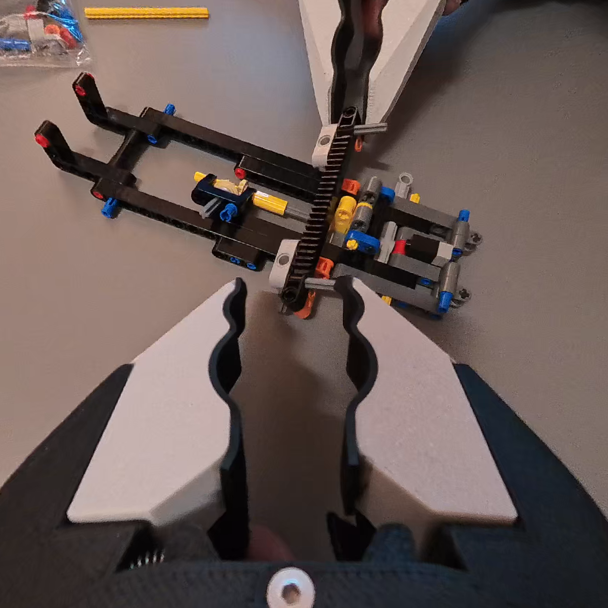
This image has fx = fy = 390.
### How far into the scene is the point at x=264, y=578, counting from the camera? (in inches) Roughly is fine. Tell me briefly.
The camera is 2 inches from the point at x=264, y=578.

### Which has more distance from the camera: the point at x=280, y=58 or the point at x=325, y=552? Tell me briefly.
The point at x=280, y=58, it's more distant.

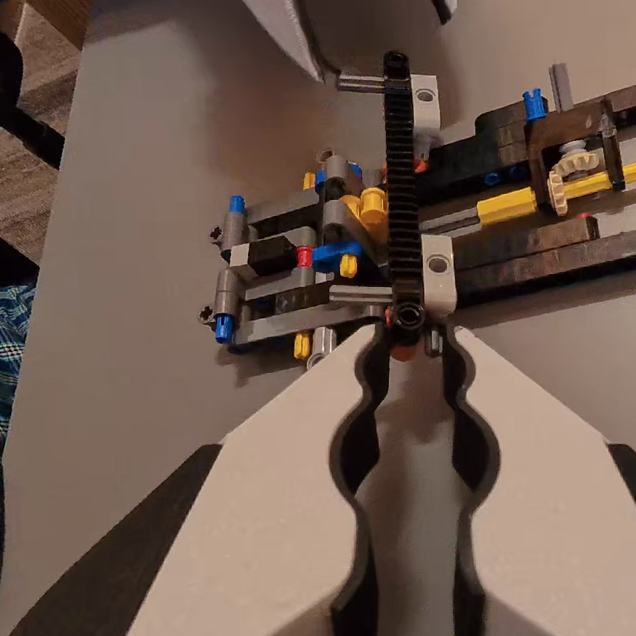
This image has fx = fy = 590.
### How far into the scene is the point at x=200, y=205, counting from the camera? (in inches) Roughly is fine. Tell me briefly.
The camera is 10 inches from the point at x=200, y=205.

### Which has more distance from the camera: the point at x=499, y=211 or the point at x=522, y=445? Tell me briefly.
The point at x=499, y=211, it's more distant.

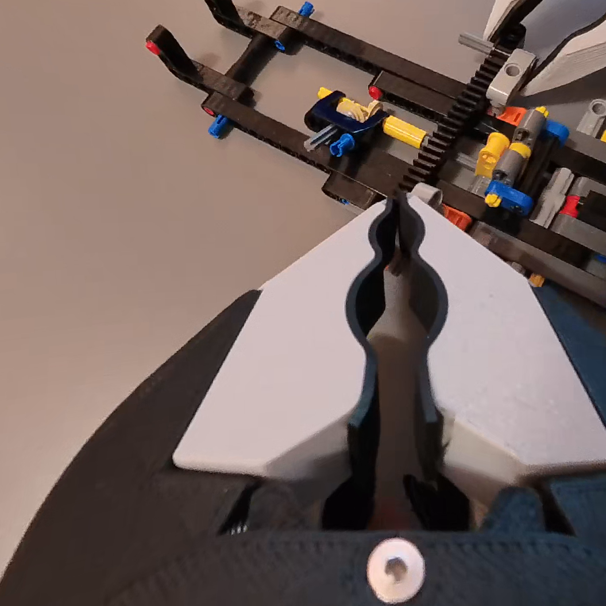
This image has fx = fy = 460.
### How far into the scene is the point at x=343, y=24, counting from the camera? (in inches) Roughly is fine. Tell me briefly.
The camera is 8 inches from the point at x=343, y=24.

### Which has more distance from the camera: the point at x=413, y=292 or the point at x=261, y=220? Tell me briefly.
The point at x=261, y=220, it's more distant.

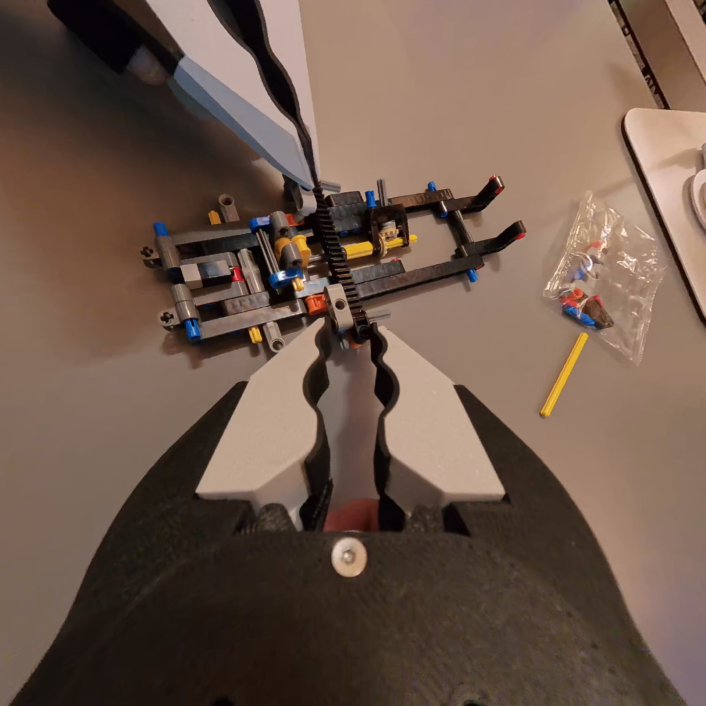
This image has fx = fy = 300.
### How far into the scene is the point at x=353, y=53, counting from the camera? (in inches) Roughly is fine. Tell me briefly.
The camera is 8 inches from the point at x=353, y=53.

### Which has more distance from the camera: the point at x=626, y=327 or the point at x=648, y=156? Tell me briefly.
The point at x=648, y=156, it's more distant.

